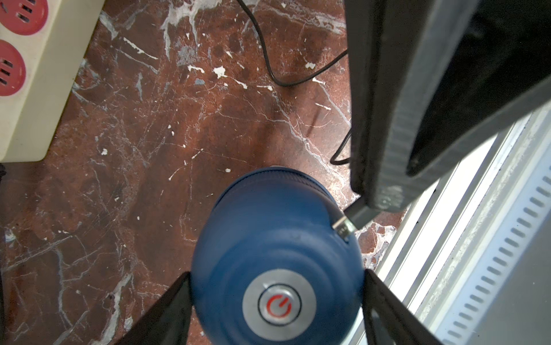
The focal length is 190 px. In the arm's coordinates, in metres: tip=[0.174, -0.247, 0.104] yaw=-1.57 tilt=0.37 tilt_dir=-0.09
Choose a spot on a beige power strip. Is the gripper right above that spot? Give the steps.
Beige power strip: at (52, 51)
Where the gripper would land: (274, 281)
Error right in the picture ≈ -0.166 m
Error up in the picture ≈ 0.131 m
Picture right, in the arm's axes = (cos(yaw), sin(yaw)) = (cos(-1.57), sin(-1.57)) = (0.001, -1.000)
Picture up, in the arm's axes = (-sin(yaw), cos(yaw)) = (1.000, 0.001)
Move = error right * picture right + error up * picture up = -0.166 * (0.001, -1.000) + 0.131 * (1.000, 0.001) = (0.131, 0.166) m
Target = tip + move = (0.174, -0.247) + (0.131, 0.166) = (0.305, -0.081) m
Distance to move = sqrt(0.131^2 + 0.166^2) = 0.211 m
Lined up (within 0.02 m)? 0.211 >= 0.02, so no
